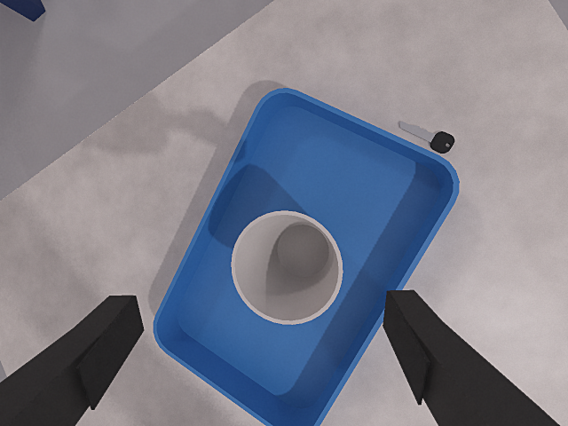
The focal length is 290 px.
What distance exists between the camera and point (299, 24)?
0.30 m

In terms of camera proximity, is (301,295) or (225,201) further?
(225,201)

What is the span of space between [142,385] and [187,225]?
20.9cm

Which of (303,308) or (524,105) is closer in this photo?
(303,308)

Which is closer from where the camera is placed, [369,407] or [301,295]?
[301,295]

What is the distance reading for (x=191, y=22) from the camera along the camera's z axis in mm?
1118

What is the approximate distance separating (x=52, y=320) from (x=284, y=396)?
32.3 centimetres

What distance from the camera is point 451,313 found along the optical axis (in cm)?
27.6

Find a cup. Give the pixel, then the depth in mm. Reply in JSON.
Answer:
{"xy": [287, 267], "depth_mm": 304}

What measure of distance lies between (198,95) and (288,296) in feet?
0.80

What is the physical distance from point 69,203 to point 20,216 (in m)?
0.09

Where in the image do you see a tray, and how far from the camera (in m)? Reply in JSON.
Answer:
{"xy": [368, 224], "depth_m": 0.288}

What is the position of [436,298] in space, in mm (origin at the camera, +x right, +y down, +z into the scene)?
(147, 83, 279)

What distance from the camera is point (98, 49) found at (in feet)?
3.99

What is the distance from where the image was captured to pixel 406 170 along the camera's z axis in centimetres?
27.9

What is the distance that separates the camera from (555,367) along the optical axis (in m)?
0.26

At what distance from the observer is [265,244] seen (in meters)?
0.28

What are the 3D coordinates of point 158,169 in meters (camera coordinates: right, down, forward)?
(-0.150, -0.052, 0.344)

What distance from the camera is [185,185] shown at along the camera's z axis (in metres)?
0.34

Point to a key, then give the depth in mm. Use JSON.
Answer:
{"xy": [433, 138], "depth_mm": 273}
